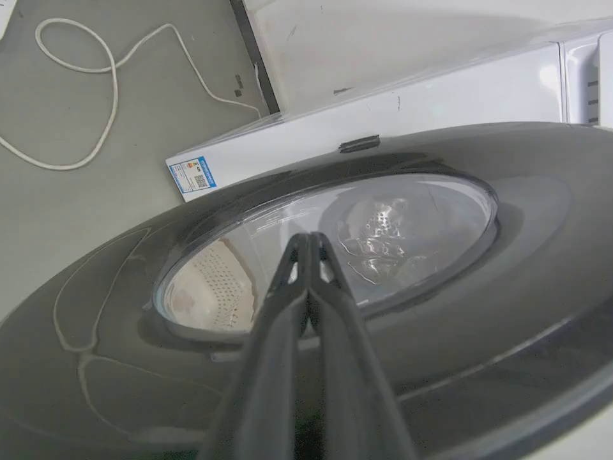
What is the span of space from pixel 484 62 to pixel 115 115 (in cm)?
67.8

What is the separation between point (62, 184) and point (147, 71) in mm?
330

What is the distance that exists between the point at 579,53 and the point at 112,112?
0.81 m

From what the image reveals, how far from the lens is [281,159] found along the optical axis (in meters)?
0.58

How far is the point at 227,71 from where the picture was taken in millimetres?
914

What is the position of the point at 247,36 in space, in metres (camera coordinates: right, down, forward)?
(-0.197, -0.640, 1.006)

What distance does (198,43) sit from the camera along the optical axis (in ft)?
2.72

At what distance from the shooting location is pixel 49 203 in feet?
1.71

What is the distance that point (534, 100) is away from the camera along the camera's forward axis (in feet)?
1.42

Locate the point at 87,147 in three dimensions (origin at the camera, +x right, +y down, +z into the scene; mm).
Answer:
(-411, -154, 577)

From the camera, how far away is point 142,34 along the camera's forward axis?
0.69 metres

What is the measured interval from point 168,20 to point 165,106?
234 mm

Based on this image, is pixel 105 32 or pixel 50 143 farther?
pixel 105 32

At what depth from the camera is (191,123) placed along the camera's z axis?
2.581 feet

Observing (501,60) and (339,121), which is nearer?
(501,60)

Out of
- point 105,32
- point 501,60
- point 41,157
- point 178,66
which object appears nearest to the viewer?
point 501,60

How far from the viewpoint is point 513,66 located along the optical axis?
1.396ft
